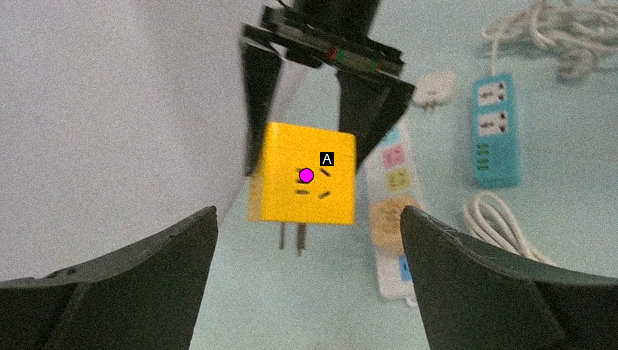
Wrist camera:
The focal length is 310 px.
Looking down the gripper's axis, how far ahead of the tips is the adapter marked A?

1.5 inches

